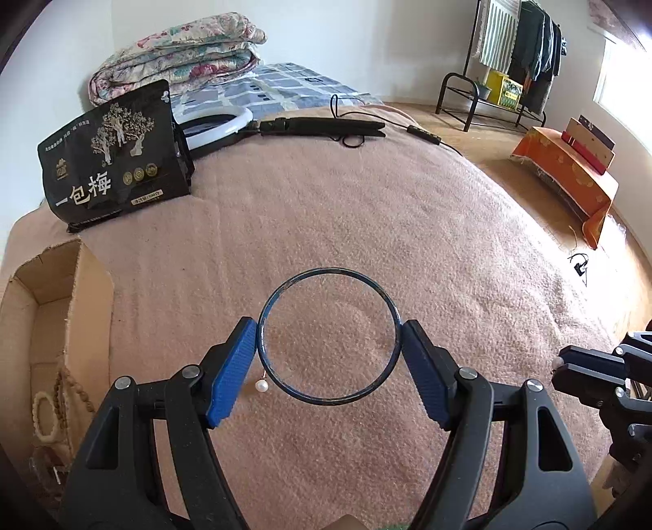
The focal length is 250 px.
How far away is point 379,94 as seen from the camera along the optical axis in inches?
61.66

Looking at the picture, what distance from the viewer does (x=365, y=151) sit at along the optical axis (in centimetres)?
36.1

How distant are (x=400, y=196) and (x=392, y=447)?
262 mm

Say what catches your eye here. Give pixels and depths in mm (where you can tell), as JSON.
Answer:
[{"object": "thin dark-blue ring bangle", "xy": [328, 392]}, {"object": "pink blanket", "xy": [367, 212], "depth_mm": 267}]

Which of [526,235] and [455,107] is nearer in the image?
[526,235]

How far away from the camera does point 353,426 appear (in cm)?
13.9

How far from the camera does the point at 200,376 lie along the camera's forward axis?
71mm

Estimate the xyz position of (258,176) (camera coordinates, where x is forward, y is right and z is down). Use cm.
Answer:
(30.5, -8.8, -10.5)

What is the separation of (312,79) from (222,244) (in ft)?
2.853

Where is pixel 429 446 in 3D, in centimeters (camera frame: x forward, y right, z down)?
(12.7, 7.1, 13.0)

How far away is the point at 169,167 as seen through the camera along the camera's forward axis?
243 mm

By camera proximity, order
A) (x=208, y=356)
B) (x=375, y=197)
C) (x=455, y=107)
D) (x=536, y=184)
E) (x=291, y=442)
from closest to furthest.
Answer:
(x=208, y=356) → (x=291, y=442) → (x=375, y=197) → (x=536, y=184) → (x=455, y=107)

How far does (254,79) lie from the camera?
79.6cm

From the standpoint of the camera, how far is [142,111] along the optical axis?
0.641 ft

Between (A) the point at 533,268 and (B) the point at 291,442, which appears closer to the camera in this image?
(B) the point at 291,442

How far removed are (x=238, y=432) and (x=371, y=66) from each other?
1.930 metres

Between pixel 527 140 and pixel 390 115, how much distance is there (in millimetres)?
1270

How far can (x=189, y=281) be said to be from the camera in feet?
0.656
